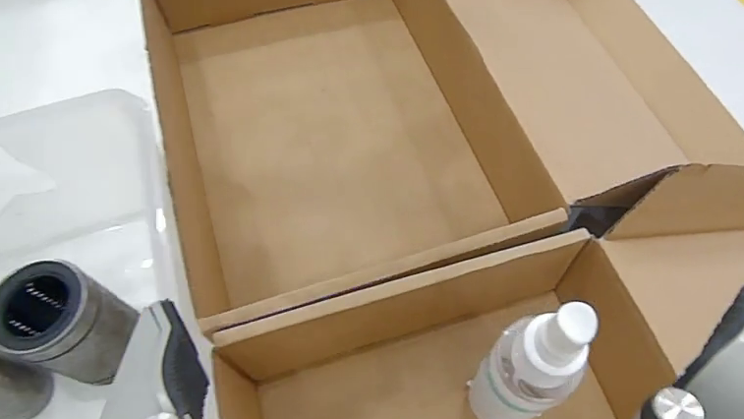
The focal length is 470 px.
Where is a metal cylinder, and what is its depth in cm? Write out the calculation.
Pixel: (47, 307)
Edge pixels: (42, 368), (79, 267)
Span in pixels = √((79 - 42)² + (368 - 267)²) = 108 px
Physical span ≈ 5.3 cm
Distance from the camera = focal length · physical span / span in pixels = 470 · 5.3 / 108 = 23.1 cm
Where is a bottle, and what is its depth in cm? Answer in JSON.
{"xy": [529, 382], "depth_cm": 19.4}
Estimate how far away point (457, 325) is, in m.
0.310
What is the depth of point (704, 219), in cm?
30.6
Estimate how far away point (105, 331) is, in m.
0.250
